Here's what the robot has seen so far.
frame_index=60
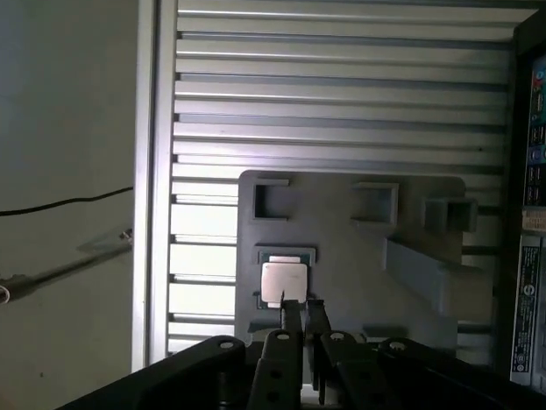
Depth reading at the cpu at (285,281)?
about 32 cm
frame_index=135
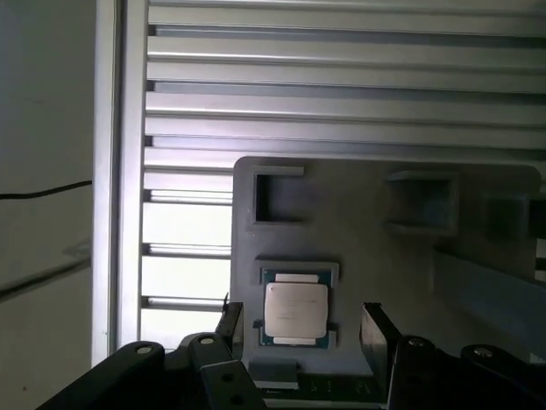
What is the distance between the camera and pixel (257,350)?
about 25 cm
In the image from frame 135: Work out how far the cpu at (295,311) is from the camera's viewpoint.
about 23 cm
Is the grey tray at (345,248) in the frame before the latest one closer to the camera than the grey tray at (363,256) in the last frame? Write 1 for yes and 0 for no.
0
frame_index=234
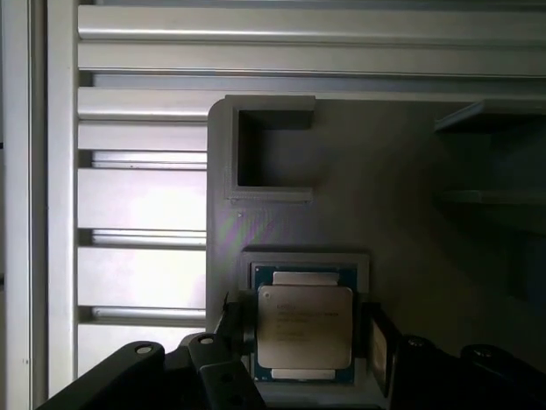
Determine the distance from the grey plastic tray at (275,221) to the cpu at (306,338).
about 5 cm
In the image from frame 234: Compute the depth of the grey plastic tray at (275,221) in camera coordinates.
about 16 cm
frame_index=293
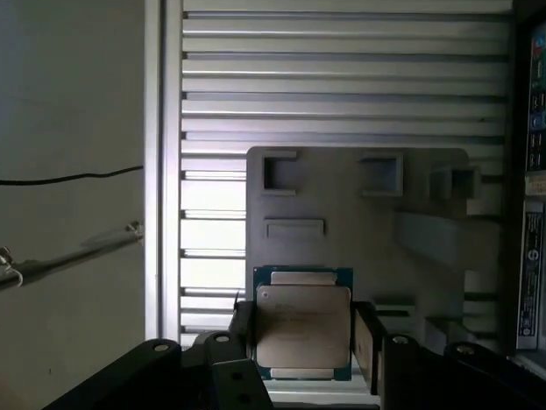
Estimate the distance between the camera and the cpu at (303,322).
about 16 cm
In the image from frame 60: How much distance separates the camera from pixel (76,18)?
about 118 cm
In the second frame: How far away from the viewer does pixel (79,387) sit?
about 8 cm
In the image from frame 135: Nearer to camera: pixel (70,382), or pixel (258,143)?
pixel (258,143)
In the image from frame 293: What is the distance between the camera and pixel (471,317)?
about 35 cm
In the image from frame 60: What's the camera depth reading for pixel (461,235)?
about 33 cm
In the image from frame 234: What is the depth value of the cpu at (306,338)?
about 15 cm
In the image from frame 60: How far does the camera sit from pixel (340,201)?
about 33 cm
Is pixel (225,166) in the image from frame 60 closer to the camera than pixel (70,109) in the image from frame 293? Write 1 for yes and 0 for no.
1
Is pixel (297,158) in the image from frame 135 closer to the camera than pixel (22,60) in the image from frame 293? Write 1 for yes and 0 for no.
1
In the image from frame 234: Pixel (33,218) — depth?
about 17 cm
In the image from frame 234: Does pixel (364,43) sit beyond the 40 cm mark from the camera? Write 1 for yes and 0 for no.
0
